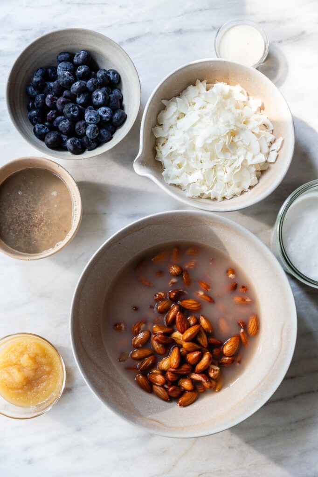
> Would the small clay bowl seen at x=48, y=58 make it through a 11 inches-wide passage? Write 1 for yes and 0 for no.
1
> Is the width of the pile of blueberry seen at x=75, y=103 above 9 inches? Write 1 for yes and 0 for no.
0
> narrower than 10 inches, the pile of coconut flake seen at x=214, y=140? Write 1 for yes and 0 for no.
1
